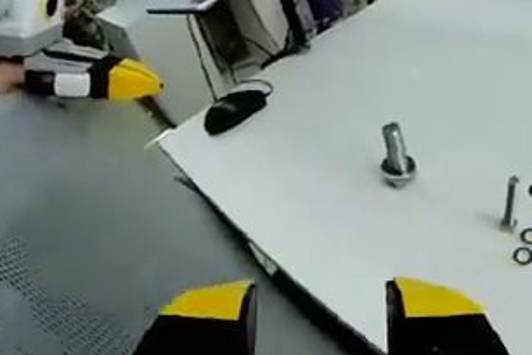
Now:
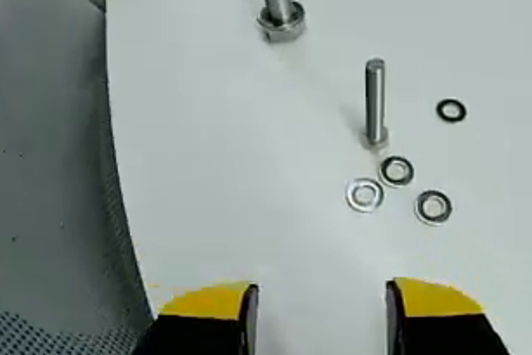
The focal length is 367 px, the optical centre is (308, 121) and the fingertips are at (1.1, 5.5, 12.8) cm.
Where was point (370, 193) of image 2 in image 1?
[524, 255]
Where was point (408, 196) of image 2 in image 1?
out of view
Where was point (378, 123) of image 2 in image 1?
[512, 214]
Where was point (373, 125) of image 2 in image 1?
[509, 216]
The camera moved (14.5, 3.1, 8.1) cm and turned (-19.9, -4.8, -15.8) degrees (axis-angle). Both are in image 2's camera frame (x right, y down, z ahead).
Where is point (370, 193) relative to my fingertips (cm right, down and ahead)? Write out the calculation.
Match in image 1: (524, 255)
Lens distortion: too large to triangulate
Estimated depth ≈ 19.1 cm
Right of the camera = (x − centre x) × depth ÷ focal length = (370 − 308) × 19.1 ÷ 367 = 3.2 cm
Down from the camera = (y − centre y) × depth ÷ focal length = (193 − 121) × 19.1 ÷ 367 = 3.7 cm
Offset = (right, down, depth) − fingertips = (3.2, 3.7, 19.1) − (1.1, 5.5, 12.8) = (2.1, -1.8, 6.3) cm
Between the fingers? no
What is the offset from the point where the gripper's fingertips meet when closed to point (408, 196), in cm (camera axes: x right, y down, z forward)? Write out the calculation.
Match in image 1: out of view, so can't triangulate
Estimated depth ≈ 18.6 cm
Right of the camera ≈ 5.3 cm
Down from the camera ≈ 4.0 cm
Offset = (right, down, depth) − fingertips = (5.3, 4.0, 18.6) − (1.1, 5.5, 12.8) = (4.2, -1.5, 5.8) cm
Between the fingers? no
